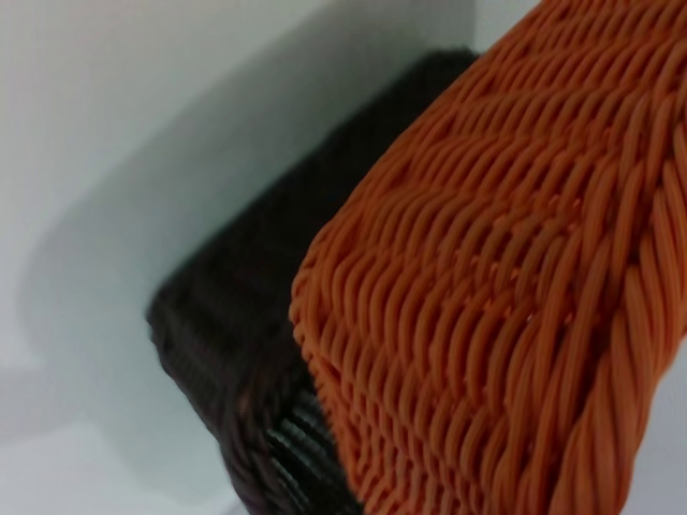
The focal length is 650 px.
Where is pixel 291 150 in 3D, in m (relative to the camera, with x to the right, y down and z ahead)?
(-0.028, -0.050, 0.302)

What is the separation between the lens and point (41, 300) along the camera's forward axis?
0.788 feet

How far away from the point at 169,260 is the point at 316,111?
0.317 feet

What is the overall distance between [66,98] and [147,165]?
0.04m

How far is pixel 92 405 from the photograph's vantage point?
11.10 inches

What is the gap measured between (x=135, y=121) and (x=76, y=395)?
0.387 ft

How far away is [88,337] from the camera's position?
26.3 cm

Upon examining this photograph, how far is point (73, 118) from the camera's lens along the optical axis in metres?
0.22

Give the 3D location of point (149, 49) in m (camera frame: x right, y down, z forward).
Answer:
(-0.071, -0.074, 0.232)

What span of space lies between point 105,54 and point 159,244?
80mm

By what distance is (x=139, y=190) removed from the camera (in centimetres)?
25.1

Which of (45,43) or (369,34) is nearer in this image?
(45,43)

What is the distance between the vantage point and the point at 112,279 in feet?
0.85

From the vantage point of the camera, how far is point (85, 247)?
0.24 m

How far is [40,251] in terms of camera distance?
231 millimetres

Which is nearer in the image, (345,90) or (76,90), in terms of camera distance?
(76,90)

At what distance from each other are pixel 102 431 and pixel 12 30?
0.18 metres

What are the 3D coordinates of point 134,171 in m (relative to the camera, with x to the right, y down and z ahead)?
(-0.081, -0.033, 0.246)

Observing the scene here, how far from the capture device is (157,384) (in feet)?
1.00

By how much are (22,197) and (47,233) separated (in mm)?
17

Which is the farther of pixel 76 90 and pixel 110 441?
pixel 110 441
